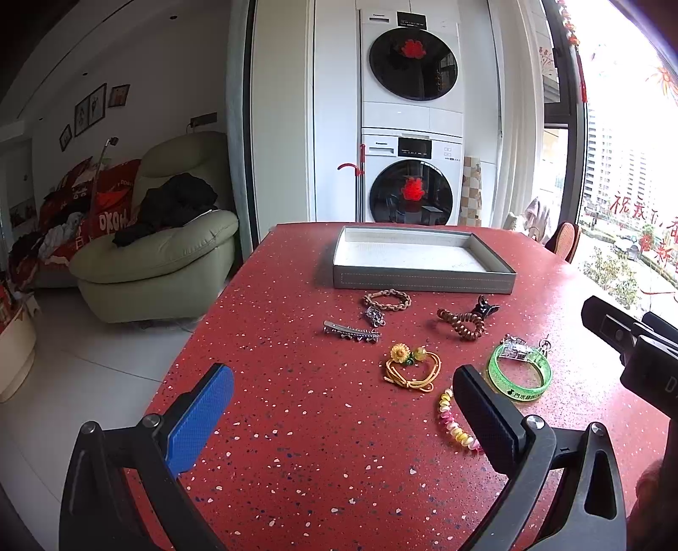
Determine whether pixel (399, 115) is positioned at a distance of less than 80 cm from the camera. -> no
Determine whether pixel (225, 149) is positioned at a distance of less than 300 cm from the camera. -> yes
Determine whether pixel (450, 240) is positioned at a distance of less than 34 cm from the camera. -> no
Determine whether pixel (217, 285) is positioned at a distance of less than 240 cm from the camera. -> yes
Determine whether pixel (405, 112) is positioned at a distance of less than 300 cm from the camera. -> yes
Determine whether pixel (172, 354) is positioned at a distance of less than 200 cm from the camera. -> yes
